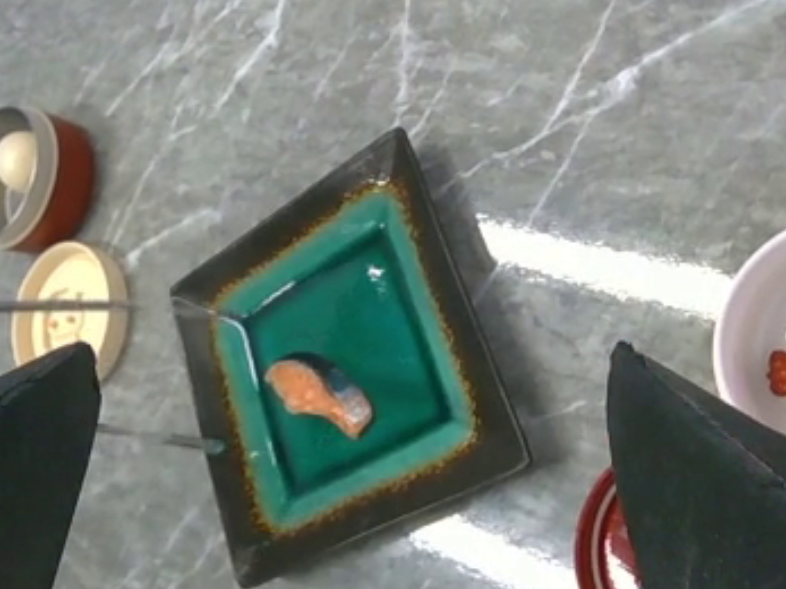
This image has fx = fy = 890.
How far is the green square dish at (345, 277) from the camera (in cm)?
54.7
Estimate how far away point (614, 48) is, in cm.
47.6
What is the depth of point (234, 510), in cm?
54.0
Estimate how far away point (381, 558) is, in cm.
50.2
